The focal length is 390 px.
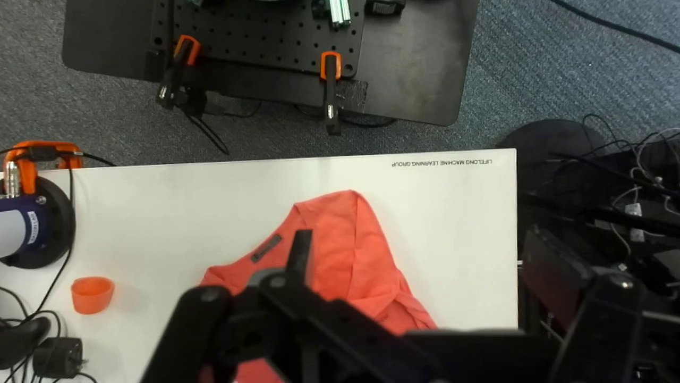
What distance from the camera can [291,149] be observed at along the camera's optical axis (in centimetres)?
138.8

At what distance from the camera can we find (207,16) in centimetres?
56.8

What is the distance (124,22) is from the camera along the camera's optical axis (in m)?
0.594

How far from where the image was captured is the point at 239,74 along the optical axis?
58.3cm

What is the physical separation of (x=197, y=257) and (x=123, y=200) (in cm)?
15.7

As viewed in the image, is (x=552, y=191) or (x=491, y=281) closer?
(x=491, y=281)

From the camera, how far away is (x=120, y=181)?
656 millimetres

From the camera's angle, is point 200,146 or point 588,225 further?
point 200,146

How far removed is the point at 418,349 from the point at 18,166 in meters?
0.761

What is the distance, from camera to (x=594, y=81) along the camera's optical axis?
1.301 metres

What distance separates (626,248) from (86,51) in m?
1.216

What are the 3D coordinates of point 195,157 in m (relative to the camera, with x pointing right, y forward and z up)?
(-0.545, 1.445, 0.132)

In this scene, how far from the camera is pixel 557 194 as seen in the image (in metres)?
1.197

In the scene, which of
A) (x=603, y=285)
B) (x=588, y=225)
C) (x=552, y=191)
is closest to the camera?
(x=603, y=285)

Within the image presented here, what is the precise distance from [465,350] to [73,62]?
0.720 m

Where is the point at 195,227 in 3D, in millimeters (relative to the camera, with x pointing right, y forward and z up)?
(-246, 656, -59)

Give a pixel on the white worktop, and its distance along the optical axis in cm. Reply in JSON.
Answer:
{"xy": [456, 234], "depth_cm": 62.7}

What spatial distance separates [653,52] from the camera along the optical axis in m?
1.286
